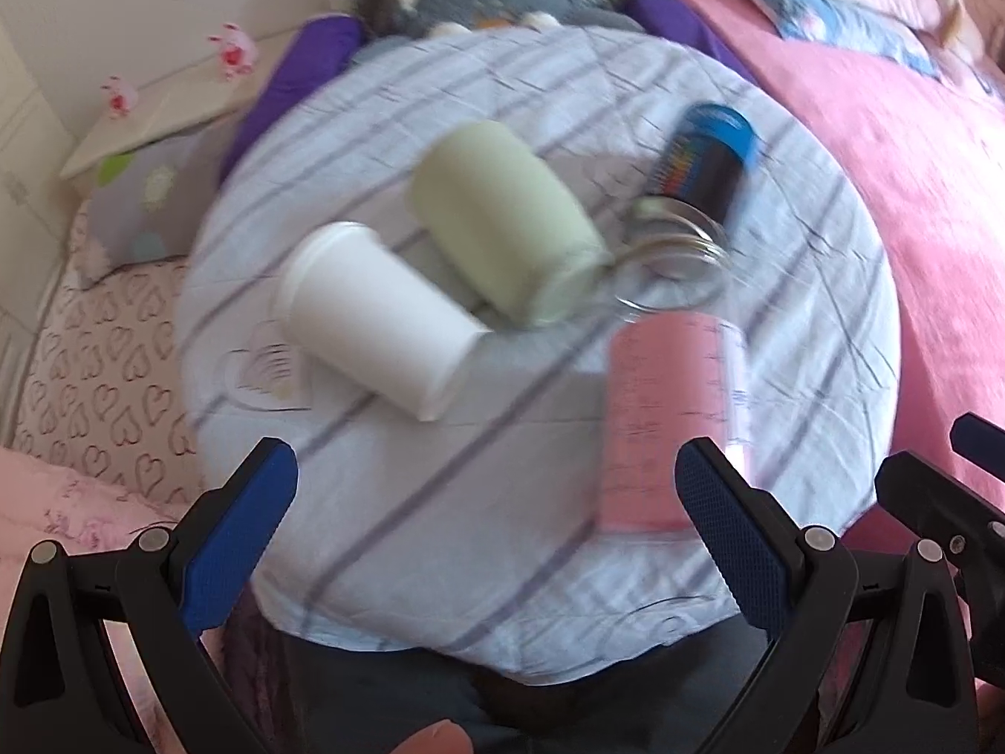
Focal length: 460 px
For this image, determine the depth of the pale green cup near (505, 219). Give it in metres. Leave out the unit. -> 0.215
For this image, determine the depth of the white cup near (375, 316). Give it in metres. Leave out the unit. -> 0.200
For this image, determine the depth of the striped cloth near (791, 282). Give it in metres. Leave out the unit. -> 0.242
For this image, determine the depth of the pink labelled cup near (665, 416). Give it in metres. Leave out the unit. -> 0.159
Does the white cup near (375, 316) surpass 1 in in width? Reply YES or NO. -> YES
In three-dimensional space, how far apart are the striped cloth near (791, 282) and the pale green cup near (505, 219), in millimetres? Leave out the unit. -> 188
